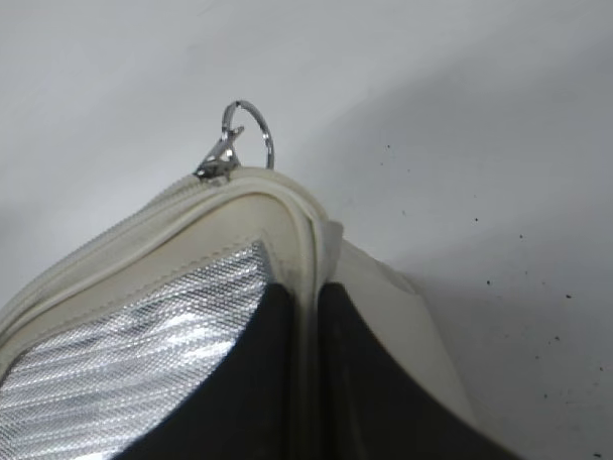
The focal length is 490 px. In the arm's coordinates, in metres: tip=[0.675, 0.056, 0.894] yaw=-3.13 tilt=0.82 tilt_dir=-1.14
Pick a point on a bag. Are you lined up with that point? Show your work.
Bag: pixel (182, 352)
Spot straight below the gripper: (418, 354)
Offset right in the picture ≈ -0.038 m
Offset up in the picture ≈ -0.005 m
Picture right, in the arm's axes = (cos(yaw), sin(yaw)) = (cos(-3.13), sin(-3.13)) = (-1.000, -0.012)
Picture up, in the arm's axes = (-sin(yaw), cos(yaw)) = (0.012, -1.000)
Move = offset right × picture right + offset up × picture up = -0.038 × (-1.000, -0.012) + (-0.005) × (0.012, -1.000) = (0.038, 0.005) m
Goal = tip + move = (0.675, 0.056) + (0.038, 0.005) = (0.713, 0.061) m
Distance to move = √(0.038² + 0.005²) = 0.038 m
Lined up (within 0.02 m)? 0.038 ≥ 0.02, so no
